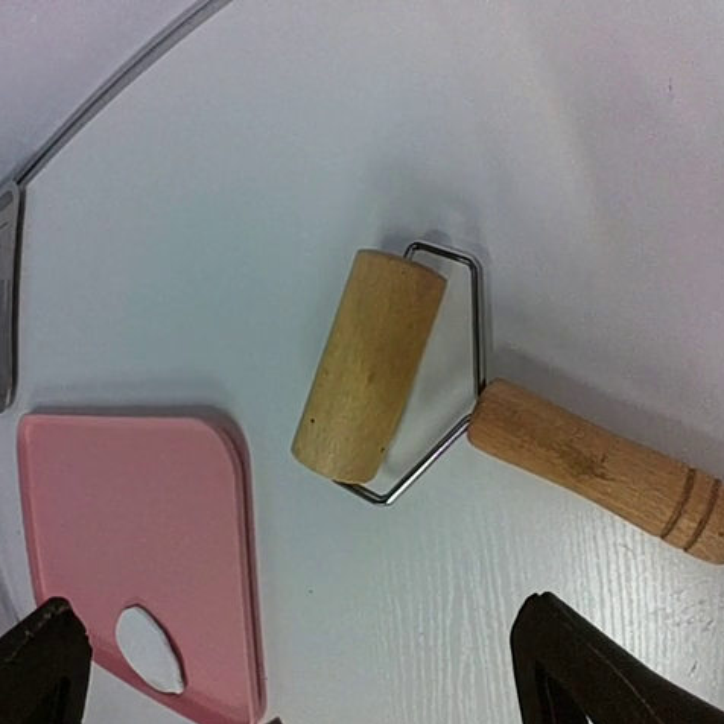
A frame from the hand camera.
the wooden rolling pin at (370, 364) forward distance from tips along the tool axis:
12 centimetres
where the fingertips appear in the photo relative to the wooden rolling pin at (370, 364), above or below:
below
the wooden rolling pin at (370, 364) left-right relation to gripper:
right
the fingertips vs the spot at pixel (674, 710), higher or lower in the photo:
higher
